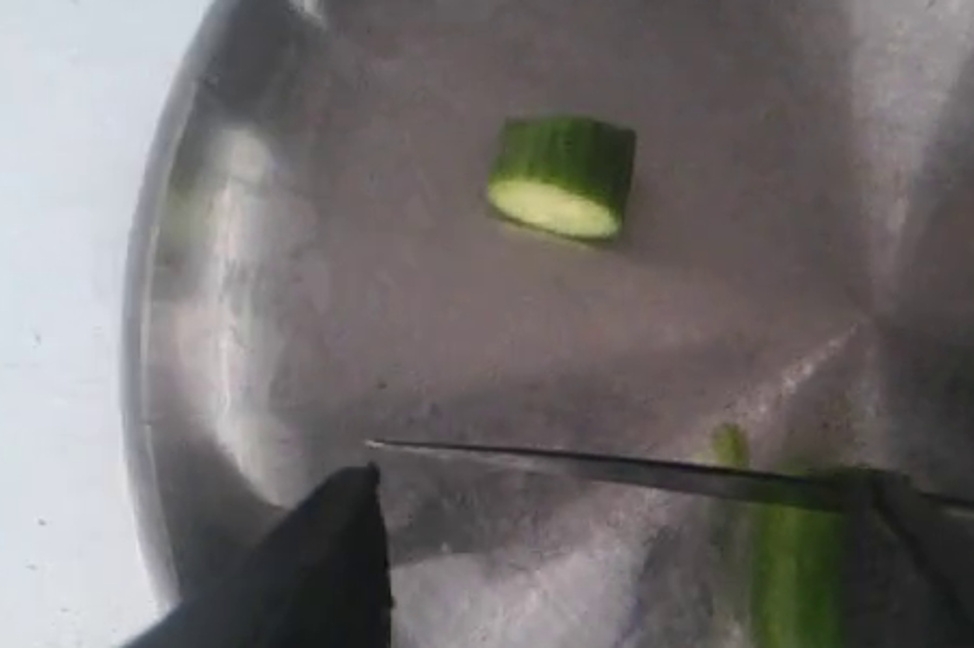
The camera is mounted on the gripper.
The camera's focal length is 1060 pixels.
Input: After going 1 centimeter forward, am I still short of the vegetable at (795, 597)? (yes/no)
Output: yes
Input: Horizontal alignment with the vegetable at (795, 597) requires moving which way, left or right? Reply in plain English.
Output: Relative to the end effector, the vegetable at (795, 597) falls on the right.
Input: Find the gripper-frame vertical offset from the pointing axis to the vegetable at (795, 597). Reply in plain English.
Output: The up/down move of the end effector in its own frame that lines it up with the vegetable at (795, 597) is 31 mm down.
